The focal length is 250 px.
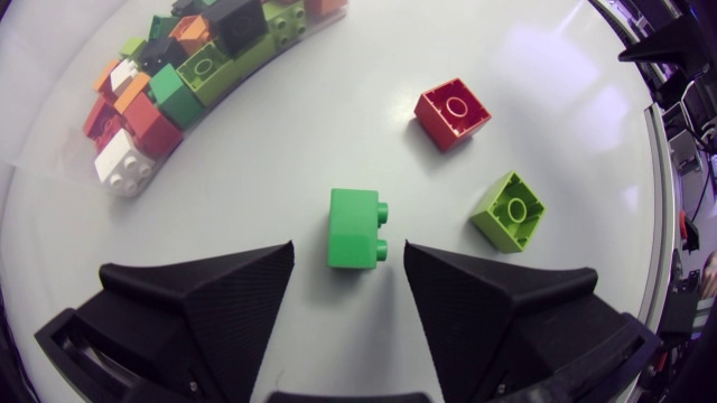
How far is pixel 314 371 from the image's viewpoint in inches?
4.13

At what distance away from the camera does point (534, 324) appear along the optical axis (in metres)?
0.037

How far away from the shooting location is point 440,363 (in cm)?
6.7

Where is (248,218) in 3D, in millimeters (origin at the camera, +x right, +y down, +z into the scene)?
(-54, 20, 128)

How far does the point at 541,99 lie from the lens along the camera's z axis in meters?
0.161

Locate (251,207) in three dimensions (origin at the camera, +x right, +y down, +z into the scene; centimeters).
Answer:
(-5.2, 1.4, 13.0)

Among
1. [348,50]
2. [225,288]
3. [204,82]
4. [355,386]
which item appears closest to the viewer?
[225,288]

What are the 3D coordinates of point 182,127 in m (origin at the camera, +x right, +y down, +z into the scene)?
(-0.106, -0.035, 0.134)

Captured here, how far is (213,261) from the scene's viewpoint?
0.066m

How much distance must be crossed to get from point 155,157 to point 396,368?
18.7cm

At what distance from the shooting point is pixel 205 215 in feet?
0.420

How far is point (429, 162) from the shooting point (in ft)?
0.459

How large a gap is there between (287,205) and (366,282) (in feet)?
0.188

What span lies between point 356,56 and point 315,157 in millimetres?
82

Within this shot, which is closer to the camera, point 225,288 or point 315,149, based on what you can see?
point 225,288

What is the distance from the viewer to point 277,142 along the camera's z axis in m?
0.142

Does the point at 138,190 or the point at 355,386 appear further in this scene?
the point at 138,190

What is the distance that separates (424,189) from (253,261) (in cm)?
9.7

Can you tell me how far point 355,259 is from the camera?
0.308 ft

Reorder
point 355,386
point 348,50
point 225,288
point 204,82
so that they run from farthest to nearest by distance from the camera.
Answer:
point 348,50
point 204,82
point 355,386
point 225,288

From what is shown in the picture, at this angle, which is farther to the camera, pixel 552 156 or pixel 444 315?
pixel 552 156

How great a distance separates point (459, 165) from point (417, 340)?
102 millimetres

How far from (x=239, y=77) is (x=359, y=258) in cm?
13.5
